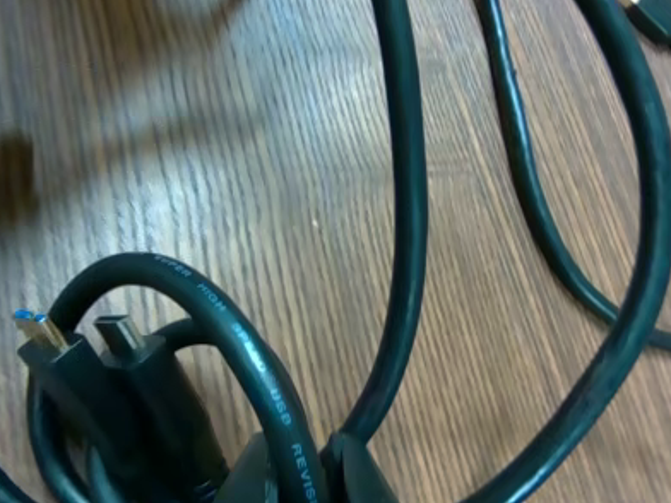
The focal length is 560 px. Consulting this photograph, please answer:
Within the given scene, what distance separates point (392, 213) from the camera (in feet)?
0.482

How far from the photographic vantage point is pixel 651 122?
0.300ft

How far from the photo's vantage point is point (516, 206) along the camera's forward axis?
16.3 cm

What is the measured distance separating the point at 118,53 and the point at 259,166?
0.141ft

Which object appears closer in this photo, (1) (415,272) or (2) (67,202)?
(1) (415,272)

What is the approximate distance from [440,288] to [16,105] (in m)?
0.110

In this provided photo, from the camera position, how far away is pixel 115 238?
119 millimetres

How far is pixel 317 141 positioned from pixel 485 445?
0.287 feet

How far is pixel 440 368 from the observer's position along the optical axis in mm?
139

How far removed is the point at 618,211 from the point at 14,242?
168 millimetres

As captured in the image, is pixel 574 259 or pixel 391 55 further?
pixel 574 259

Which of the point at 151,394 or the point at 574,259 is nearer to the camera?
the point at 151,394

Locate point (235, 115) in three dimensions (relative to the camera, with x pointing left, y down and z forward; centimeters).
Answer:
(2.5, -3.4, 13.8)

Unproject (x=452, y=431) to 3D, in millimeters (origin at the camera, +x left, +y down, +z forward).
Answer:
(-28, 44, 136)

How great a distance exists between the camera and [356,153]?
0.148m

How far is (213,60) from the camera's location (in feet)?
0.461

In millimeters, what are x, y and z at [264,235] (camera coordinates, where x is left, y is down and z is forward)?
(17, -4, 132)

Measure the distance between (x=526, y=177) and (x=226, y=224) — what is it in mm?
89

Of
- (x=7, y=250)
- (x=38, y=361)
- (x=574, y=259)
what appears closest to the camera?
(x=38, y=361)

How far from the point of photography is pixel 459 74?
16.9 cm

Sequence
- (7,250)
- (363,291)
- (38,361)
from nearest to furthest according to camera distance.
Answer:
(38,361), (7,250), (363,291)

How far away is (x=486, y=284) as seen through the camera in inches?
5.96

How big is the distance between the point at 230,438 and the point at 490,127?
0.377ft
